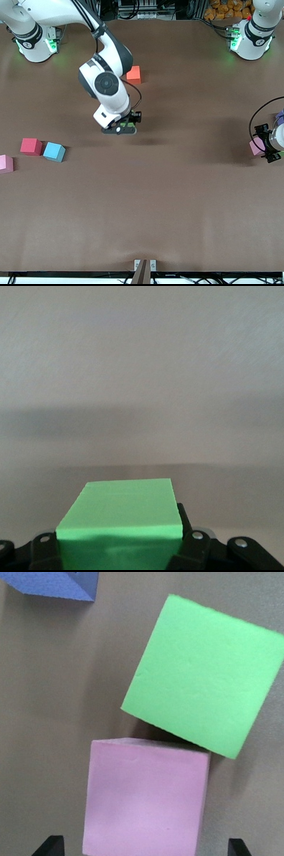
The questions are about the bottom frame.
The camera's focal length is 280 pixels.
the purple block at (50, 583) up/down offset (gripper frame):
up: 6.6 in
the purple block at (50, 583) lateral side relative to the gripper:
left
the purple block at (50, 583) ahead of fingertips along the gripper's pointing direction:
1.1 in
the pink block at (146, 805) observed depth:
5.6 in
